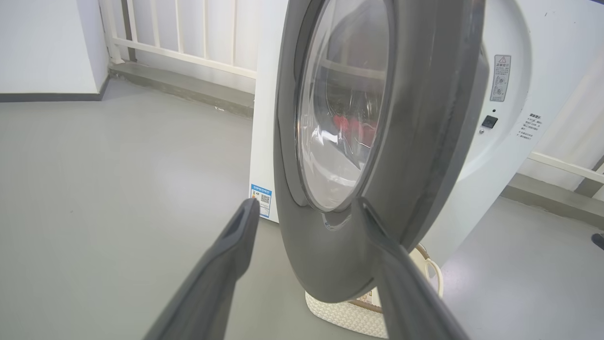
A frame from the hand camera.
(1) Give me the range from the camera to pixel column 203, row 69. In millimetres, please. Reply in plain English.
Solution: From the lens, pixel column 203, row 69 is about 1671 millimetres away.
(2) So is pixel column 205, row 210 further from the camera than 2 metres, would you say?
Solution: Nope.
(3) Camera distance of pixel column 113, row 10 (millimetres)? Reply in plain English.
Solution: In this image, the depth of pixel column 113, row 10 is roughly 1546 millimetres.
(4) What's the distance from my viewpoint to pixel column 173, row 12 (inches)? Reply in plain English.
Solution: The distance between the lens and pixel column 173, row 12 is 57.6 inches.
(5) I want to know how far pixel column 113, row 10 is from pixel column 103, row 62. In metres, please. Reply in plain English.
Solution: The Euclidean distance from pixel column 113, row 10 to pixel column 103, row 62 measures 0.349 metres.
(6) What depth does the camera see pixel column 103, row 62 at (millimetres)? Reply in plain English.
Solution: Seen from the camera, pixel column 103, row 62 lies at a depth of 1562 millimetres.
